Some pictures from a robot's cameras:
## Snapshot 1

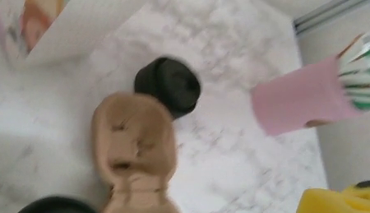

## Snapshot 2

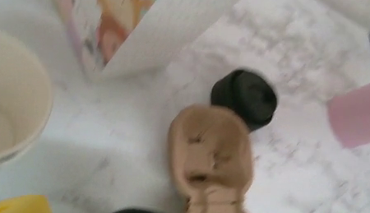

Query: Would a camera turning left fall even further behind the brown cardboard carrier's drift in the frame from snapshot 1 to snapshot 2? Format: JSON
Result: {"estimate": "yes"}
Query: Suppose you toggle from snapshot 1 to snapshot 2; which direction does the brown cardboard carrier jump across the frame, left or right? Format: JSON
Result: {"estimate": "right"}
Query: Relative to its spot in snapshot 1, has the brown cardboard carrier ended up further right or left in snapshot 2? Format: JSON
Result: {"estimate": "right"}
